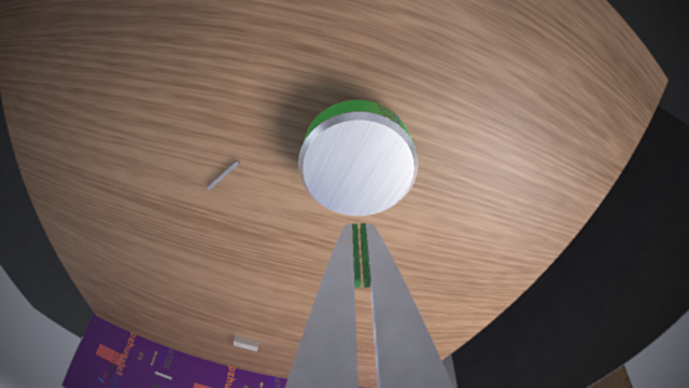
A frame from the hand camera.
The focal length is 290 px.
Question: distance the block at (245,343) and the can at (357,158)
Answer: about 40.9 cm

Question: How far into the scene is the can at (357,158), counting from the camera?
Answer: about 19.0 cm

Question: What depth does the camera see the spot at pixel (148,120) at?
Answer: about 20.6 cm

Question: Say the depth of the spot at pixel (571,106).
Answer: about 19.0 cm

Question: Check whether the distance from the camera to the block at (245,343) exceeds 80 cm.
Answer: no

Question: farther from camera: the spot at pixel (629,172) or the spot at pixel (596,122)?
Answer: the spot at pixel (629,172)

Question: Roughly how far is the spot at pixel (629,172) from the spot at pixel (565,217) in the actual scene?
Answer: about 28.2 cm

